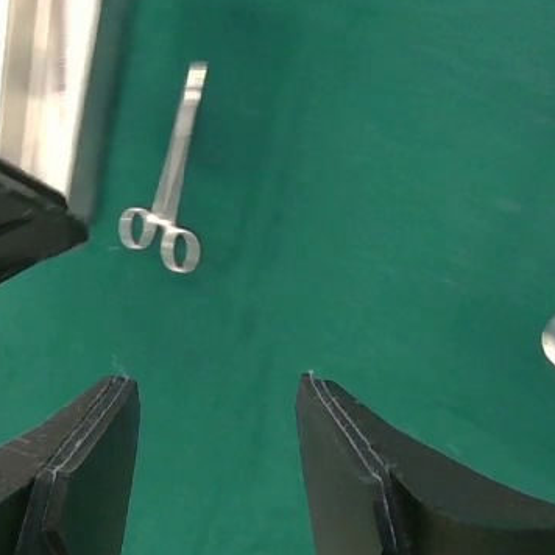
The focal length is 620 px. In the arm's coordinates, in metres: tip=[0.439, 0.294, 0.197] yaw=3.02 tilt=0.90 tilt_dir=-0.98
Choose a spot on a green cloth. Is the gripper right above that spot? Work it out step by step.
Green cloth: pixel (459, 128)
Where the gripper would land: (457, 276)
Error right in the picture ≈ -0.005 m
Error up in the picture ≈ 0.068 m
Picture right, in the arm's axes = (cos(yaw), sin(yaw)) = (cos(3.02), sin(3.02)) = (-0.993, 0.121)
Picture up, in the arm's axes = (-sin(yaw), cos(yaw)) = (-0.121, -0.993)
Move = error right × picture right + error up × picture up = -0.005 × (-0.993, 0.121) + 0.068 × (-0.121, -0.993) = (-0.003, -0.068) m
Target = tip + move = (0.439, 0.294) + (-0.003, -0.068) = (0.436, 0.226) m
Length of the move = √((-0.003)² + (-0.068)²) = 0.068 m
Lined up (within 0.02 m)? 0.068 ≥ 0.02, so no
